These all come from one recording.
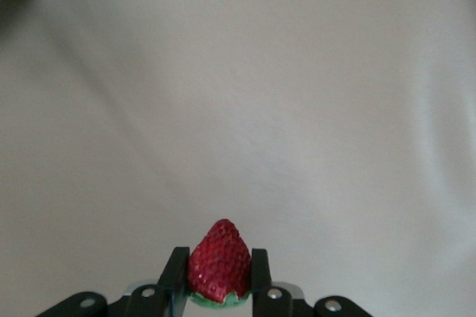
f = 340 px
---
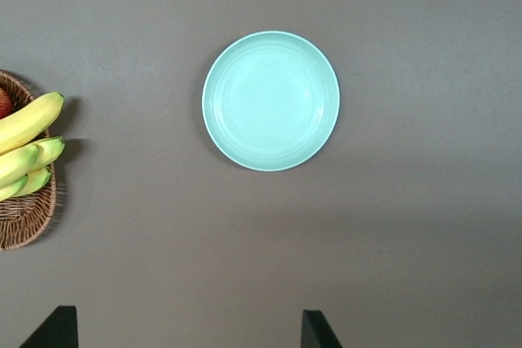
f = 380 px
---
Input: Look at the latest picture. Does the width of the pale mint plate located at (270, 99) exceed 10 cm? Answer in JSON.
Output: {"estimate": true}
